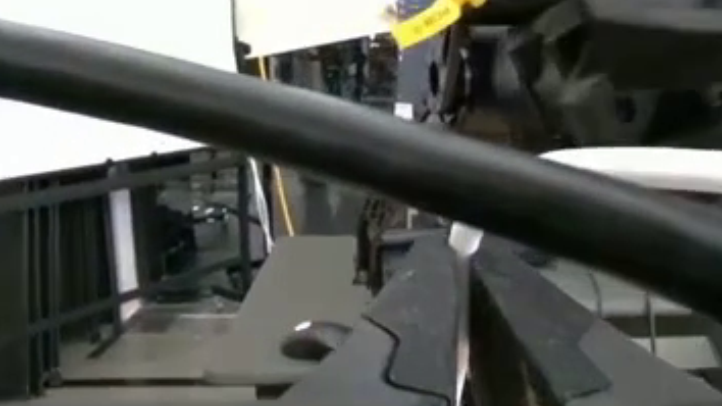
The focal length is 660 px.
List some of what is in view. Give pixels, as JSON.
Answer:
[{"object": "white cord", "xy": [463, 239]}]

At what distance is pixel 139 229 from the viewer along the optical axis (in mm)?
3228

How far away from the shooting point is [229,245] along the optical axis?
3.633 m

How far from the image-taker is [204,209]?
11.721 feet

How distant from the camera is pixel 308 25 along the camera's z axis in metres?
3.267

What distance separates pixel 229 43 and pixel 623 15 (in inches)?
118.22

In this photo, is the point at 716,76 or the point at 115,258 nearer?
the point at 716,76

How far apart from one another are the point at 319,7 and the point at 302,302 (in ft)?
8.073

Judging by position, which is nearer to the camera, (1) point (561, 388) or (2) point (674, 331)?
(1) point (561, 388)

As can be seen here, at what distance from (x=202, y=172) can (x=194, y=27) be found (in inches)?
27.28

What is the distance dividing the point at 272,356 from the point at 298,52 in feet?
8.555

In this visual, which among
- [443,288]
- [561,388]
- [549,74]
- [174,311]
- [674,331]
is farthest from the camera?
[174,311]

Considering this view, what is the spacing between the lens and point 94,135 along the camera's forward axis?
267.3 centimetres

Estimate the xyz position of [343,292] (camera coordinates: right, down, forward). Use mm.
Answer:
(-26, 143, 1085)

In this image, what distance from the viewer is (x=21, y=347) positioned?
2560mm

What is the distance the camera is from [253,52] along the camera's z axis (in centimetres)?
328.5

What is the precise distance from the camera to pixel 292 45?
329.3 cm

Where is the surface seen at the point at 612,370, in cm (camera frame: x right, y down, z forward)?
(2.4, 1.6, 6.3)
